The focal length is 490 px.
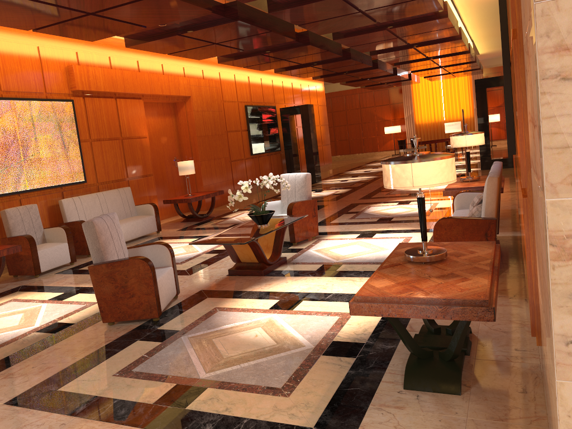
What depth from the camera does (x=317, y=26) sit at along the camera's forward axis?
27.1ft

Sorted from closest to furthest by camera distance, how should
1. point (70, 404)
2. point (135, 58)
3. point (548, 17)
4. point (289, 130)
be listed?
1. point (548, 17)
2. point (70, 404)
3. point (135, 58)
4. point (289, 130)

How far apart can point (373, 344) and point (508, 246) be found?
9.53ft

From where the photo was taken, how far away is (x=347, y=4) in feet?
23.3

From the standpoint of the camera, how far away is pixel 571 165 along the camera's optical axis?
4.93ft

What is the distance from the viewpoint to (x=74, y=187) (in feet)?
28.1

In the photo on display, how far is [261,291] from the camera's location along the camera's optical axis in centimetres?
495

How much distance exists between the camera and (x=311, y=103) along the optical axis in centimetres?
1910

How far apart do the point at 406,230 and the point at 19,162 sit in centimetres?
590

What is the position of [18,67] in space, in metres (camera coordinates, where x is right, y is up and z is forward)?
(-4.16, 1.97, 7.70)

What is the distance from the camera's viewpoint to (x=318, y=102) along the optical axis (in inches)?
779

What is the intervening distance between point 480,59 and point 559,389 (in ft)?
80.8

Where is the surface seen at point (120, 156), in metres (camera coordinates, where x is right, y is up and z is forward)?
(-3.20, 0.75, 9.60)

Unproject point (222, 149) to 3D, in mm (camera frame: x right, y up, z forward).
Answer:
(-1630, 1150, 12728)

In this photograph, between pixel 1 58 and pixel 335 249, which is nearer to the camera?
pixel 335 249

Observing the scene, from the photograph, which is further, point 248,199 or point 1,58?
point 248,199

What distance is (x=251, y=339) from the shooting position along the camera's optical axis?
377 cm

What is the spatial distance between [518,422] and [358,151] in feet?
82.2

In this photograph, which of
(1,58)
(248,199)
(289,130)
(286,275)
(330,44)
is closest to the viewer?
(286,275)

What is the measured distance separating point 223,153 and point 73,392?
32.2ft

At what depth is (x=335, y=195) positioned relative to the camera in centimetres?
1203

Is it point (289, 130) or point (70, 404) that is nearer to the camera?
point (70, 404)

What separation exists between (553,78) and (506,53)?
2888mm
